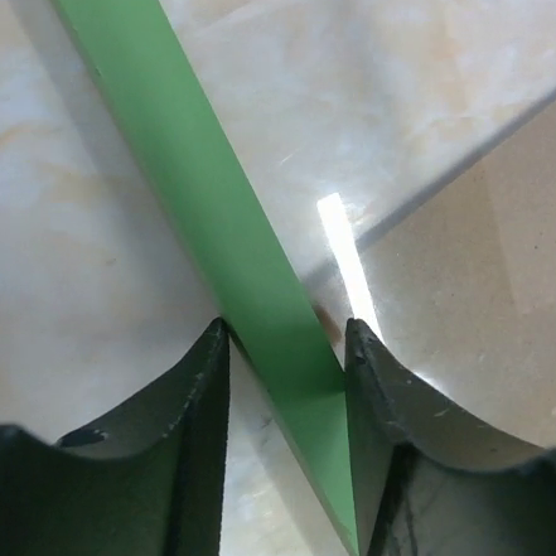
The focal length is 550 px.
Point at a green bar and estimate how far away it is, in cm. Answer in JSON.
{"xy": [106, 1], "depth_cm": 12.6}
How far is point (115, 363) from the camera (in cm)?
14.5
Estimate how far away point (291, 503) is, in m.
0.17
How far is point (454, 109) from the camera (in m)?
0.17
